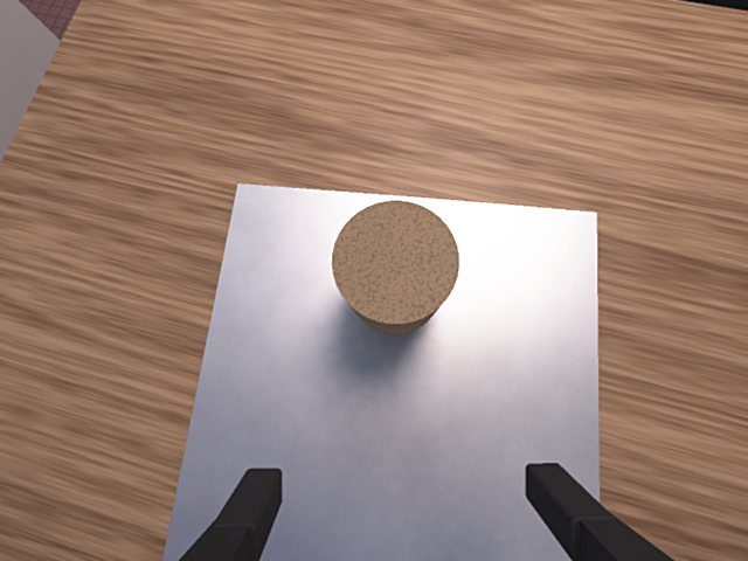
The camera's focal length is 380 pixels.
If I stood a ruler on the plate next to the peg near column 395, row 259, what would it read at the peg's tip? 0.056 m
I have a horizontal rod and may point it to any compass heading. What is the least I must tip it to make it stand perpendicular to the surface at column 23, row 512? 90 degrees
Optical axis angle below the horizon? 78 degrees
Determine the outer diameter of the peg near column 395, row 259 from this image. 0.047 m
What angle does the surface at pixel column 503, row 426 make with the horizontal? 0 degrees
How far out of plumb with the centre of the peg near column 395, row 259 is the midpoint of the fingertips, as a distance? 0.067 m
